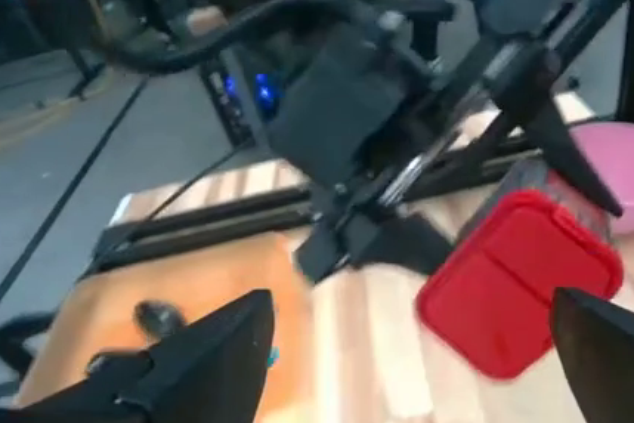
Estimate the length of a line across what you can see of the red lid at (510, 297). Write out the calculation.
Physical size ≈ 6.5 cm
Edges: (458, 353), (580, 222)
Size in the image = √((580 - 458)² + (353 - 222)²) = 179 px
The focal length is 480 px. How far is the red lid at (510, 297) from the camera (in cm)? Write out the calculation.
Distance from the camera = focal length · physical size / size in the image = 480 · 6.5 / 179 = 17.4 cm
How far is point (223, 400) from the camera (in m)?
0.079
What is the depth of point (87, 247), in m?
2.311
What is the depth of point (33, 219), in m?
2.647
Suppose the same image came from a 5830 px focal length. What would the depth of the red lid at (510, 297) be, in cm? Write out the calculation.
Distance from the camera = focal length · physical size / size in the image = 5830 · 6.5 / 179 = 211.7 cm
